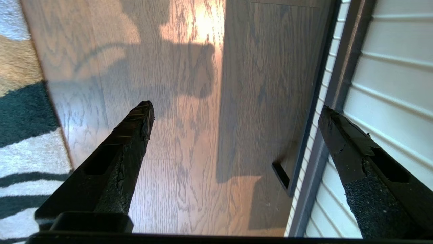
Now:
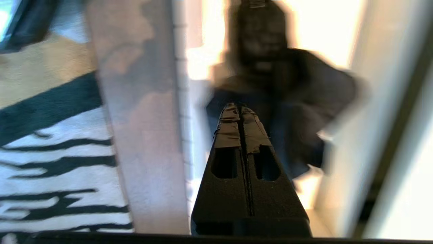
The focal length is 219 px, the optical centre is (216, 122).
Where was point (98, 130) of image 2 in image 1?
[51, 162]
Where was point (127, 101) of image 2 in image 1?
[91, 123]
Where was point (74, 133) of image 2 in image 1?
[16, 165]
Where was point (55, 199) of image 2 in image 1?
out of view
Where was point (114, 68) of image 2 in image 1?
[71, 80]
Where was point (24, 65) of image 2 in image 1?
out of view
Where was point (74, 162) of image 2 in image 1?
[18, 202]
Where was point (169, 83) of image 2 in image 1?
[149, 100]
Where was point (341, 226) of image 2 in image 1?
out of view
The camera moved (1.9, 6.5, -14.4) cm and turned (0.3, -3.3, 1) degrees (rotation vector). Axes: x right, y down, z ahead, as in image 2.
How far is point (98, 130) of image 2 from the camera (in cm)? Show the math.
Same point in image 1: (51, 162)
Lens distortion: small
Without the rotation = (51, 162) rotated by (-0.3, 3.3, -1) degrees = (71, 164)
Shift in y = 164 - 130 = 34 px
Pixels from centre = 164 - 122 = 42 px
Depth = (focal length * move down - pixels from centre * move ahead) / shift = (219 * 6.5 - 42 * (-14.4)) / 34 = (1423.5 - (-604.8)) / 34 = 2028.3 / 34 = 59.7 cm
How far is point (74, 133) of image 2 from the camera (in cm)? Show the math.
Same point in image 1: (16, 165)
Lens distortion: small
Without the rotation = (16, 165) rotated by (-0.3, 3.3, -1) degrees = (39, 167)
Shift in x = 39 - 74 = -35 px
Pixels from centre = 39 - 216 = -177 px
Depth = (focal length * move right - pixels from centre * move ahead) / shift = (219 * 1.9 - (-177) * (-14.4)) / (-35) = (416.1 - 2548.8) / (-35) = -2132.7 / (-35) = 60.9 cm
